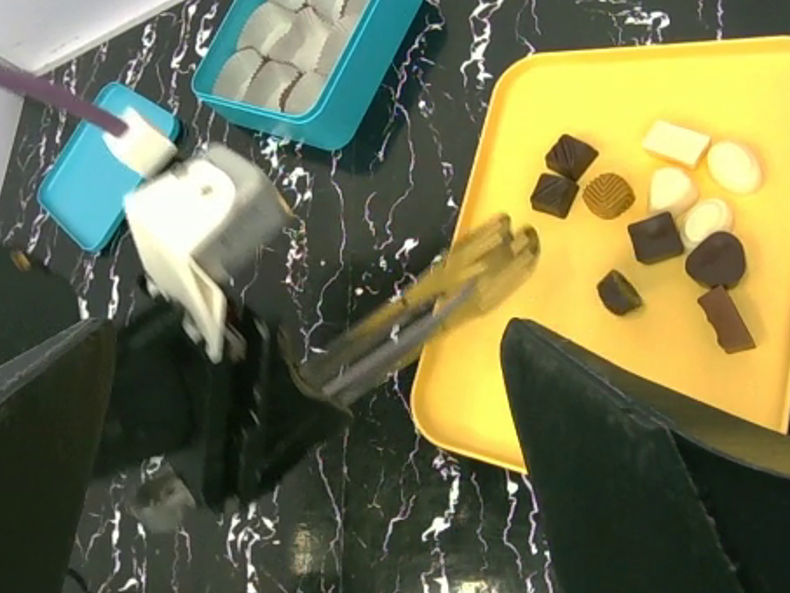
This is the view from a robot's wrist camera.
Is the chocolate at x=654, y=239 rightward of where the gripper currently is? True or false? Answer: true
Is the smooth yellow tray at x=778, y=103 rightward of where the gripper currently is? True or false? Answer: true
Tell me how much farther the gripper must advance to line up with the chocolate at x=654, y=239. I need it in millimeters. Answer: 195 millimeters
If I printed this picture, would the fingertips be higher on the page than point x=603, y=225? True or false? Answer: false
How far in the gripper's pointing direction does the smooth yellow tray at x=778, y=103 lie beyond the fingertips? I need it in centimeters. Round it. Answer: 26 centimeters
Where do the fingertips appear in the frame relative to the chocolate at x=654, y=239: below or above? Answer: below
